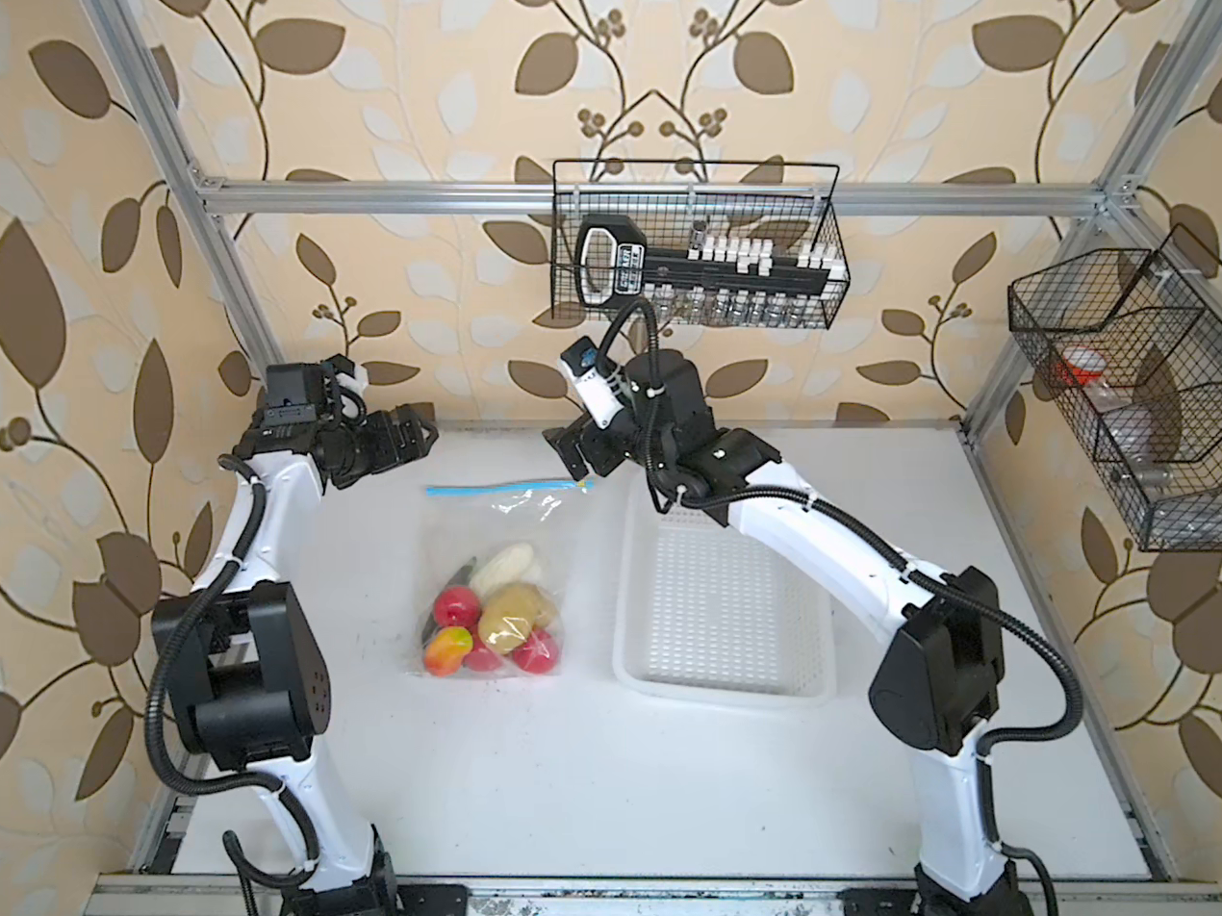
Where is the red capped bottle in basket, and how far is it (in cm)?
(1078, 365), 82.3 cm
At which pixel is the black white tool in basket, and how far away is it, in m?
(615, 265), 0.849 m
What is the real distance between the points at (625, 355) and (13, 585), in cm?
83.1
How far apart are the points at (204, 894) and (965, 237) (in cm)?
125.3
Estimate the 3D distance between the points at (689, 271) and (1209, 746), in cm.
79.7
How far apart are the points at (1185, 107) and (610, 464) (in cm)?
79.2
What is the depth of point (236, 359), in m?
1.08
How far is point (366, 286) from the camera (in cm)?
105.9
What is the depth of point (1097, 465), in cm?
76.3
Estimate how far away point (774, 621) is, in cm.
98.3
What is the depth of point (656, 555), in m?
1.06
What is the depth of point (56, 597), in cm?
72.1
